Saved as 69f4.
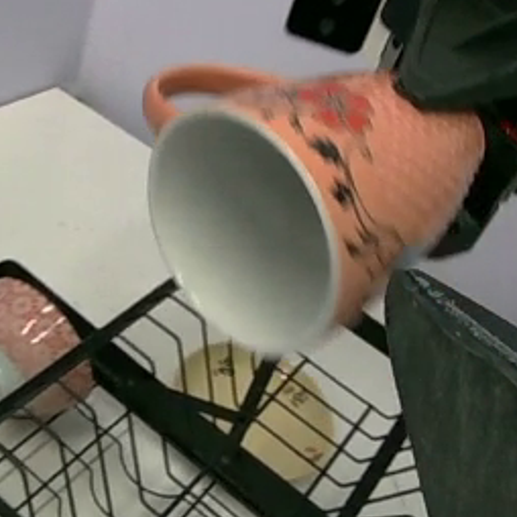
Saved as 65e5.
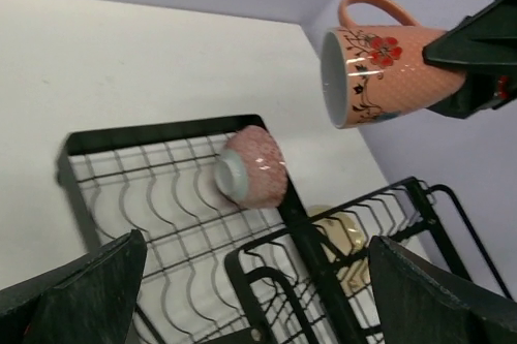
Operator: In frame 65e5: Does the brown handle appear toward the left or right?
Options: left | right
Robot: right
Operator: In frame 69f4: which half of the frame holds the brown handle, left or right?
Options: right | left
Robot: left
